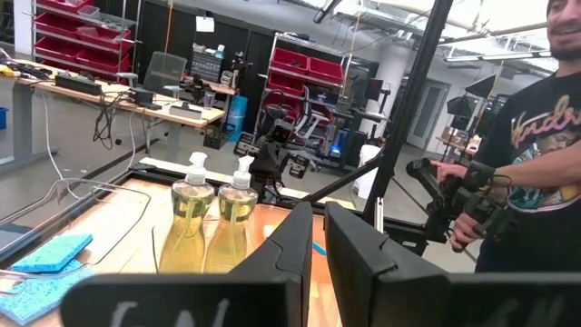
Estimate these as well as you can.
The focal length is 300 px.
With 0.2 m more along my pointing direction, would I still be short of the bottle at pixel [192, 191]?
Yes.
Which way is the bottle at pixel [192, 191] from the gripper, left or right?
left
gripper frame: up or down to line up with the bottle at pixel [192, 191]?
Down.
